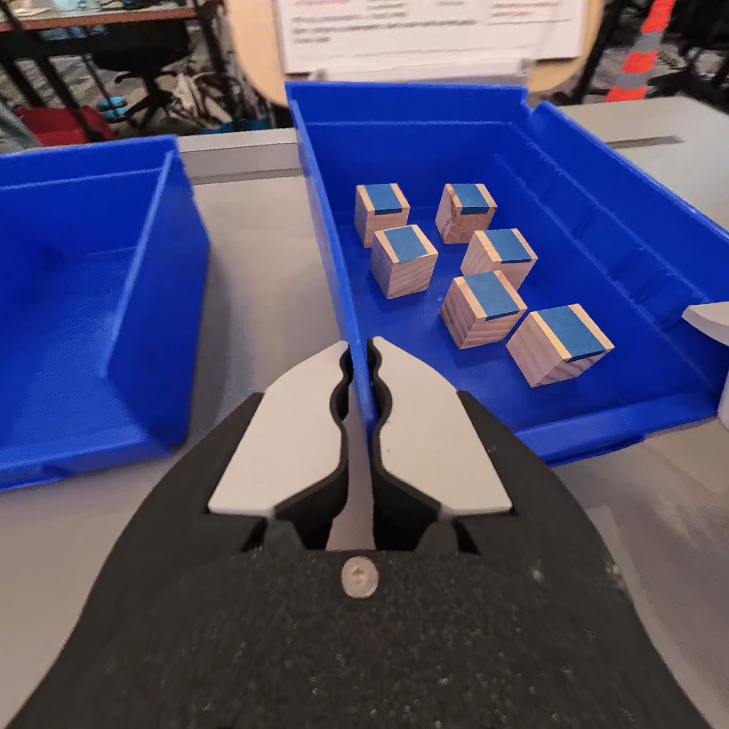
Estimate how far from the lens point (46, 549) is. About 19.3 centimeters.
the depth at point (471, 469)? About 7.1 centimeters.
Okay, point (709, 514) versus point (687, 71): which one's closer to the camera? Looks like point (709, 514).
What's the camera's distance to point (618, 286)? About 20.9 centimeters from the camera.
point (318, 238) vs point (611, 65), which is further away Point (611, 65) lies farther out.
